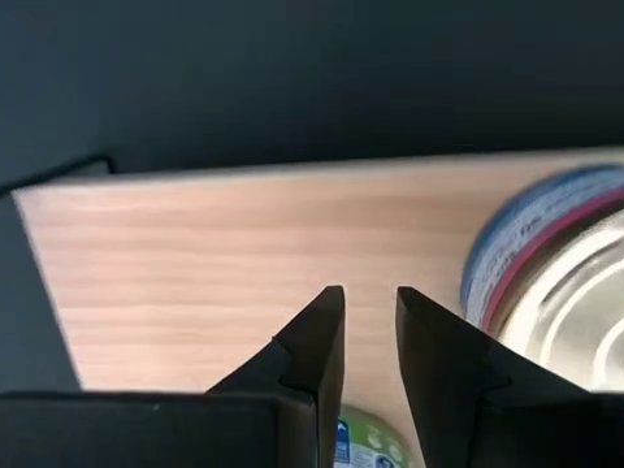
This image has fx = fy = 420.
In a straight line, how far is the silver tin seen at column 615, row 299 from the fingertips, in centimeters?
5.7 centimeters.
